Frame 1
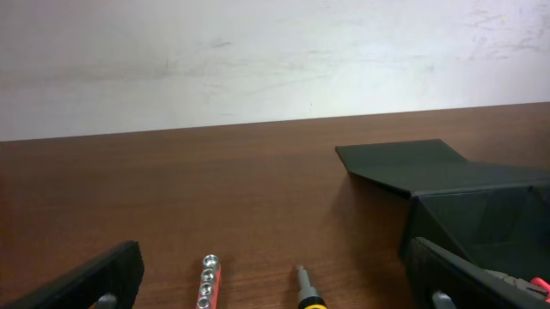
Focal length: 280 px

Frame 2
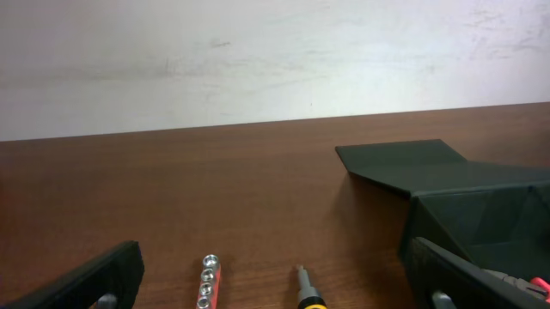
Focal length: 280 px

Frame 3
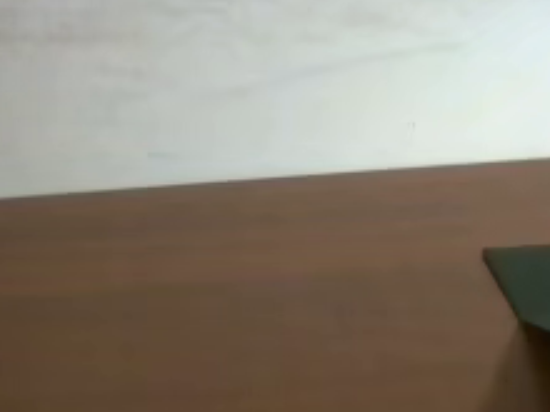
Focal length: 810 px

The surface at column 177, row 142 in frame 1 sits 557 mm from the camera.
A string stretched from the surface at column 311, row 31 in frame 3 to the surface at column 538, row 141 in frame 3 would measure 205 mm.
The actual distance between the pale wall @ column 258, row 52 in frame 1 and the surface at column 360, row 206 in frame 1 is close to 371 mm.
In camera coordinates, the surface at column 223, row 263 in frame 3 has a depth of 515 mm.
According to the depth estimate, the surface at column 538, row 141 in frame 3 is 649 mm from the camera.
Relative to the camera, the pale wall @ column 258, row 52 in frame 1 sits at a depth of 566 mm.
